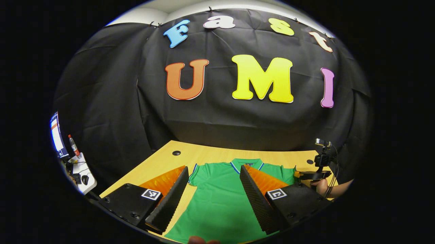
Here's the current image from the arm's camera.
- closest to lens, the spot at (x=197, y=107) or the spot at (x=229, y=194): the spot at (x=229, y=194)
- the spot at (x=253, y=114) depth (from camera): 55.5 cm
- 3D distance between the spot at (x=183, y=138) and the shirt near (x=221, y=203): 55.8 cm
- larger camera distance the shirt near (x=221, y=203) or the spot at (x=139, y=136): the spot at (x=139, y=136)
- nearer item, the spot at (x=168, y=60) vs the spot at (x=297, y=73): the spot at (x=297, y=73)
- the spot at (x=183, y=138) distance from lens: 73.7 cm
